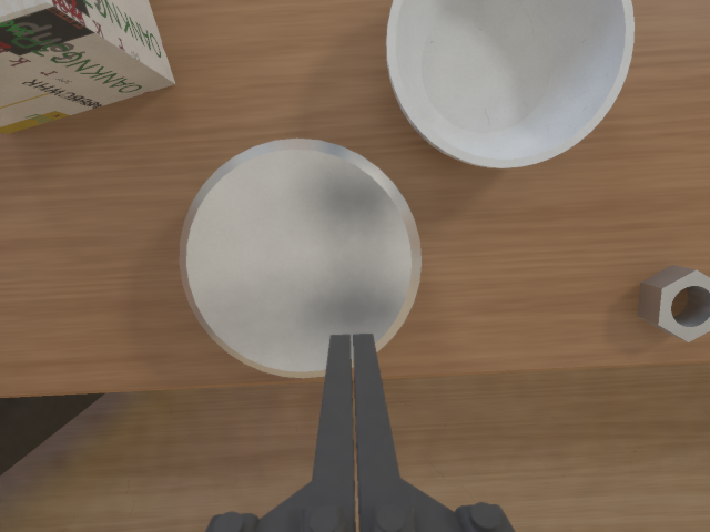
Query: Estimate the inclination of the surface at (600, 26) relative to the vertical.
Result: 18°
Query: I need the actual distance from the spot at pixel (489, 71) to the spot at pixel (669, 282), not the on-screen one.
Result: 4.3 in
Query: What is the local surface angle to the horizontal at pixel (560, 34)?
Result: 43°
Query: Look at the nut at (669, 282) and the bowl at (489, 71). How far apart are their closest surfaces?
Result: 2.8 in
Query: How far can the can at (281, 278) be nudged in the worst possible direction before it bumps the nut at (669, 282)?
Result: 3.9 in
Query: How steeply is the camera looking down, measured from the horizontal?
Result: 81°
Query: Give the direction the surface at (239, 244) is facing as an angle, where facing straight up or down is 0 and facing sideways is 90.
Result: 0°
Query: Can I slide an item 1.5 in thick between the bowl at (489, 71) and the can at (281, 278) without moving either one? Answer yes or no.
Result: no
